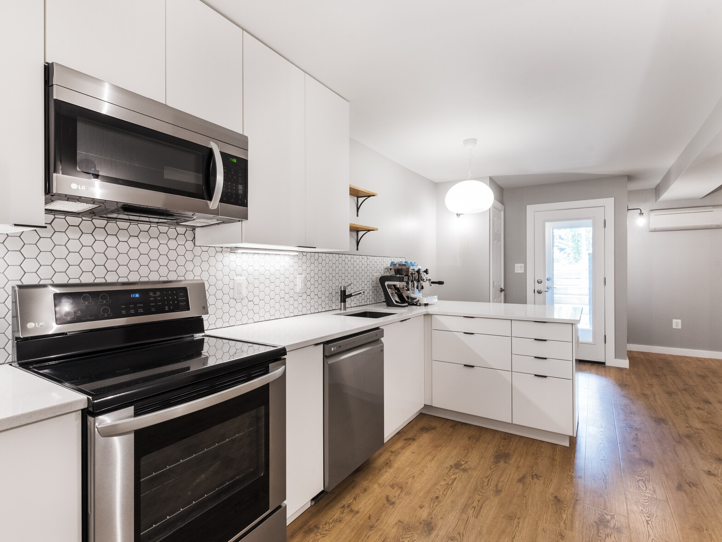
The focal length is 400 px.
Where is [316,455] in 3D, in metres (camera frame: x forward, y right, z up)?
(1.92, -0.22, -0.91)

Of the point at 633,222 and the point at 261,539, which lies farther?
the point at 633,222

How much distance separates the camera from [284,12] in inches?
69.7

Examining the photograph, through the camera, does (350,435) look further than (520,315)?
No

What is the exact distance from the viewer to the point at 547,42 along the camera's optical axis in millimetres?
2016

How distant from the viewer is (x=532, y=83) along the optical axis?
8.05ft

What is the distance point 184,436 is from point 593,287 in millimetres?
5188

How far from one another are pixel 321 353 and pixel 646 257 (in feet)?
18.5

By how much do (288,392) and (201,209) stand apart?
87 cm

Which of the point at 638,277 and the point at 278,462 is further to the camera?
the point at 638,277

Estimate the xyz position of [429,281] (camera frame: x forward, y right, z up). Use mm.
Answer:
(3776, 648, -106)

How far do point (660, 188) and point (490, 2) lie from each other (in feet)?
15.8

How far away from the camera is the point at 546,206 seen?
536cm

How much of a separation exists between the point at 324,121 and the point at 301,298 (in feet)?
3.81

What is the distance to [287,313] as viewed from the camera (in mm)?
2593

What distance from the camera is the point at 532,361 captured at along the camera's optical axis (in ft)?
9.18

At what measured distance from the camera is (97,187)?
123cm

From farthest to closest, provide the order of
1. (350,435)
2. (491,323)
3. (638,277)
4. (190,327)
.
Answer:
(638,277)
(491,323)
(350,435)
(190,327)

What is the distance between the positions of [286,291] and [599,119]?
8.71 ft

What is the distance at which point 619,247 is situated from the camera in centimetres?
497

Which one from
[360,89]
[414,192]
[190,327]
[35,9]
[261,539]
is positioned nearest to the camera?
[35,9]

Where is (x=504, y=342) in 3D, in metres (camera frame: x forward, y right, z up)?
(2.90, 1.04, -0.52)

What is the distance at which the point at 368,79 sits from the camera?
2.39 meters
